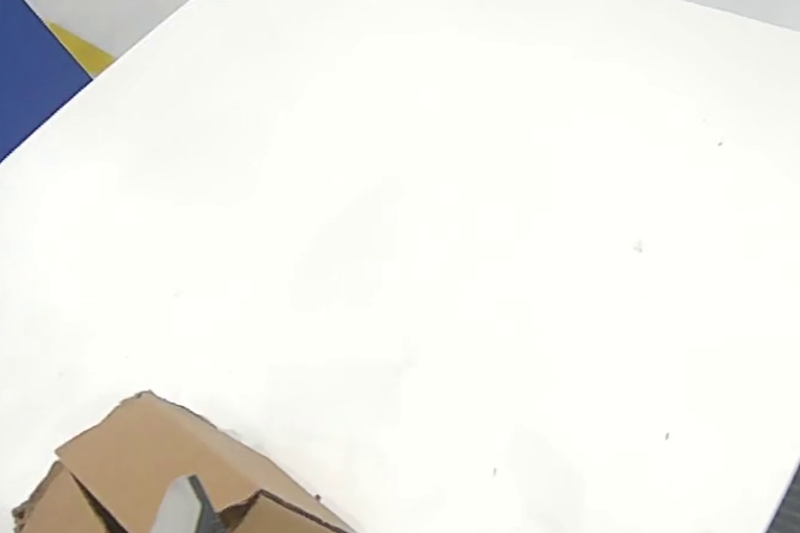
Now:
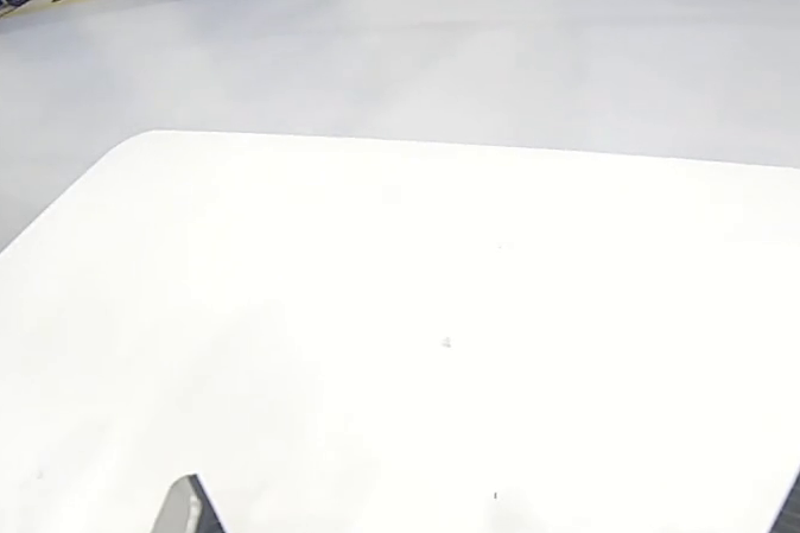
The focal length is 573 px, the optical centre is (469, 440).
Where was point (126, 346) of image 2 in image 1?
[282, 168]
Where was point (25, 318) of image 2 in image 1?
[175, 115]
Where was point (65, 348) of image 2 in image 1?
[216, 157]
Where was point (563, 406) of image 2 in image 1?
[775, 350]
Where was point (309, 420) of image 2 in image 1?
[476, 298]
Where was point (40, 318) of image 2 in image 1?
[191, 118]
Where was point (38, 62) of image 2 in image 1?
out of view
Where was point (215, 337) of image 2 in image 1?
[380, 179]
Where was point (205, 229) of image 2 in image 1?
[381, 46]
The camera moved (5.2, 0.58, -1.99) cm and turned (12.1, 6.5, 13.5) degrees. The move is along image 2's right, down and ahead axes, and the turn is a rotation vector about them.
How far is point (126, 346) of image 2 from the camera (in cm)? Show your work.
Same point in image 1: (282, 168)
Lens distortion: too large to triangulate
Depth ≈ 41.1 cm
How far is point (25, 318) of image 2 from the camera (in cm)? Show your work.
Same point in image 1: (175, 115)
Lens distortion: too large to triangulate
Depth ≈ 46.9 cm
